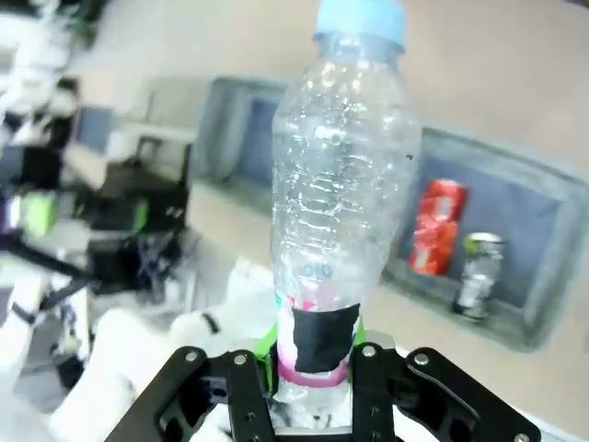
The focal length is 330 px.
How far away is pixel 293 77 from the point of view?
1.912 feet

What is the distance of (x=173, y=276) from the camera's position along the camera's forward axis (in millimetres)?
2391

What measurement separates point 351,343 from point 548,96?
452mm

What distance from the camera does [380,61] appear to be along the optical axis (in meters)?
0.086

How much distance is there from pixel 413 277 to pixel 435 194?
0.130m

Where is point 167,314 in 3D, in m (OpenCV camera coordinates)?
(-0.916, 0.629, 2.336)

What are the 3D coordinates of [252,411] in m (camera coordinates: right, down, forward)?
(-0.011, 0.051, 0.086)

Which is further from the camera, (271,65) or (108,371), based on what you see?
(271,65)

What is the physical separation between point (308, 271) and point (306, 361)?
3.3 centimetres

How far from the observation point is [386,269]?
0.490 meters

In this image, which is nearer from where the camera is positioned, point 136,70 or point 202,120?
point 202,120

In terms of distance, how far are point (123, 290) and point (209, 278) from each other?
0.877m

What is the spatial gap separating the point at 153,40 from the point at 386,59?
2723mm

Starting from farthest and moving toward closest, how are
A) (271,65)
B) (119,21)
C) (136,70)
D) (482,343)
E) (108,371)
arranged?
(119,21) → (136,70) → (271,65) → (108,371) → (482,343)

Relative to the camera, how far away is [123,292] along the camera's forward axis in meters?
2.449

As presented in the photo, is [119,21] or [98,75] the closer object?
[98,75]

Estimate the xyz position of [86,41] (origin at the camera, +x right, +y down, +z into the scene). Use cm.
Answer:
(-260.8, -237.9, 326.2)

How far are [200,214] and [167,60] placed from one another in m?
1.805

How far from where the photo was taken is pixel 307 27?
55.5 cm

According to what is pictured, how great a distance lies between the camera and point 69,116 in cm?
164.7

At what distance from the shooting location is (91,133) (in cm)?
146.9

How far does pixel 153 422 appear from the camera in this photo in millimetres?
81

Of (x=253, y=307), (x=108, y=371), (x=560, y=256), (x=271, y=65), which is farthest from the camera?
(x=253, y=307)
